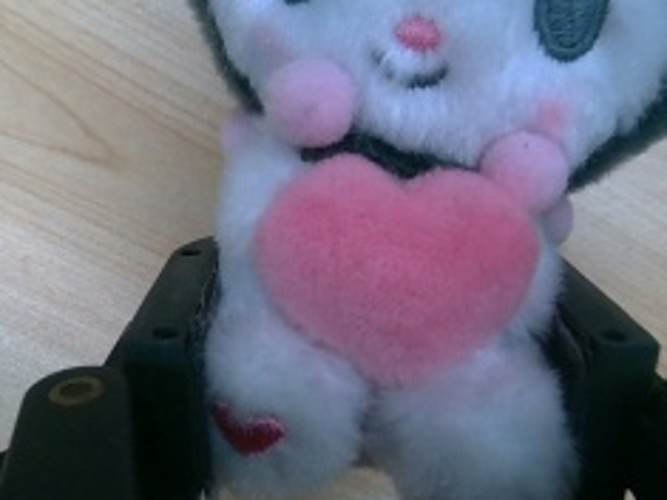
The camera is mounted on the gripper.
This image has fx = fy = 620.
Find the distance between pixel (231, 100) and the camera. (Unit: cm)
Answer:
13.6 cm
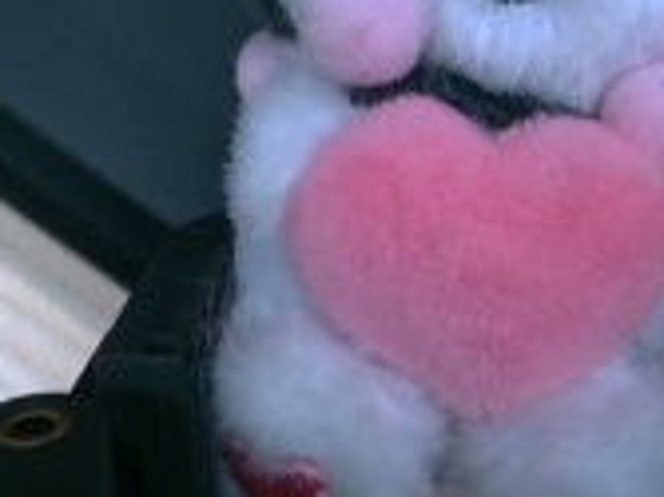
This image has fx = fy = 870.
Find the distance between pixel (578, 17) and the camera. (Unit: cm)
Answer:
6.0 cm
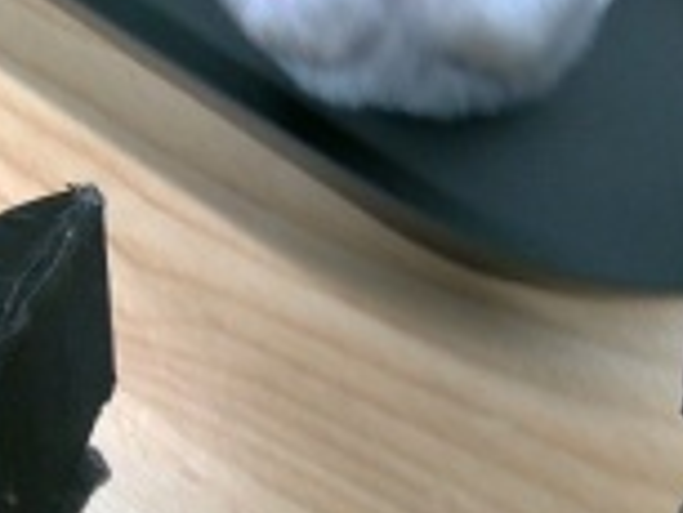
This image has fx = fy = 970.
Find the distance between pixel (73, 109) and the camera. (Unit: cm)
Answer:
16.9 cm
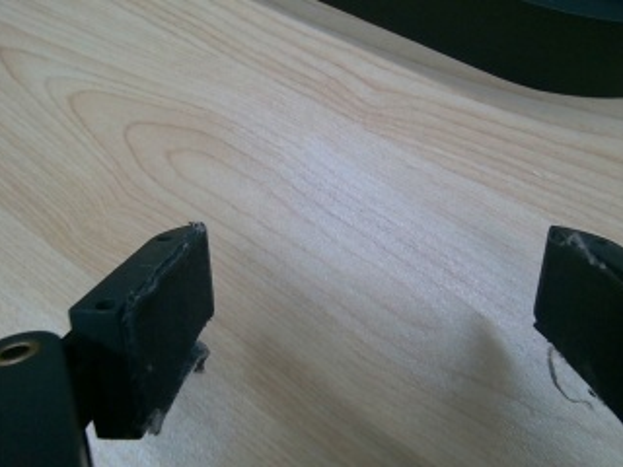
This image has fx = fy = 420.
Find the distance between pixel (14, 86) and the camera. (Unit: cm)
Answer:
16.9 cm
